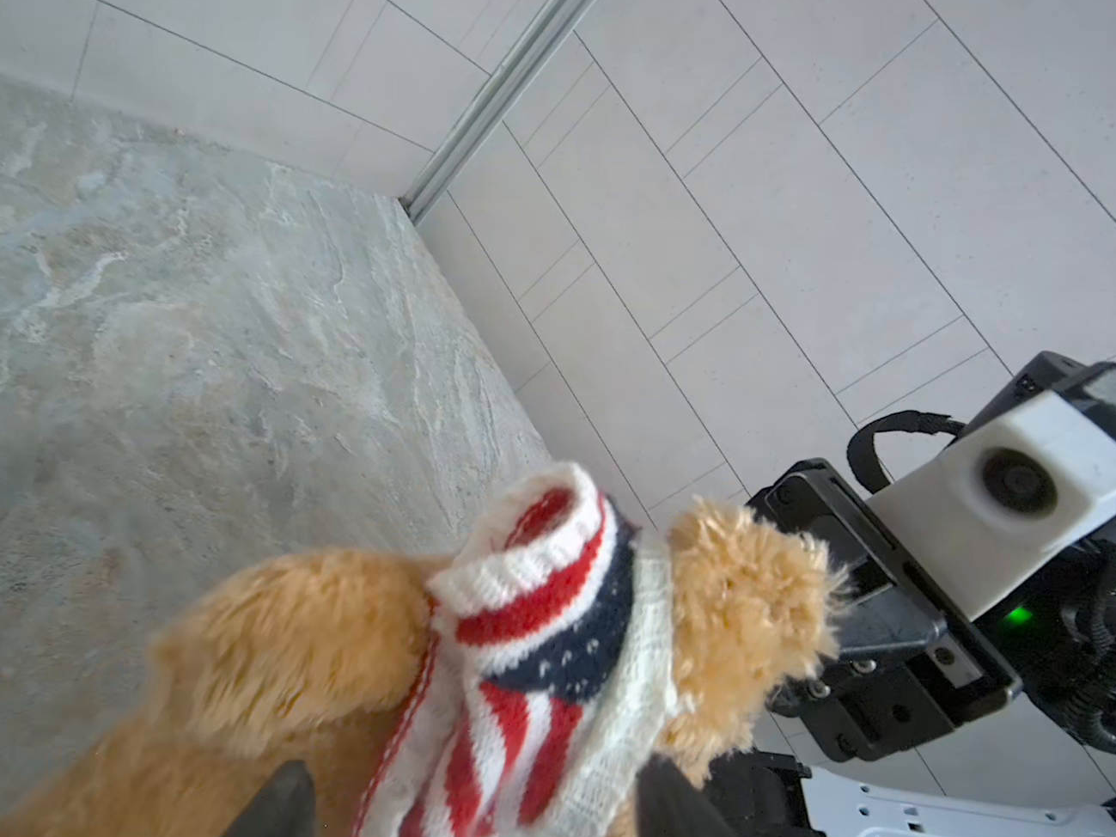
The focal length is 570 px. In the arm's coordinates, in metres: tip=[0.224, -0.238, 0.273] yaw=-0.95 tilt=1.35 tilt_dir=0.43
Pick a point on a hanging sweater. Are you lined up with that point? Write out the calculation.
Hanging sweater: at (534, 692)
Going straight down, the gripper lands: below the picture
Gap right in the picture: about 0.024 m
Gap up in the picture: about 0.026 m
Picture right, in the arm's axes = (cos(yaw), sin(yaw)) = (cos(-0.95), sin(-0.95)) = (0.582, -0.813)
Picture up, in the arm's axes = (-sin(yaw), cos(yaw)) = (0.813, 0.582)
Move = gap right * picture right + gap up * picture up = 0.024 * (0.582, -0.813) + 0.026 * (0.813, 0.582) = (0.035, -0.004) m
Goal = tip + move = (0.224, -0.238) + (0.035, -0.004) = (0.259, -0.242) m
Distance to move = sqrt(0.035^2 + (-0.004)^2) = 0.035 m
Lined up (within 0.02 m)? 0.035 >= 0.02, so no
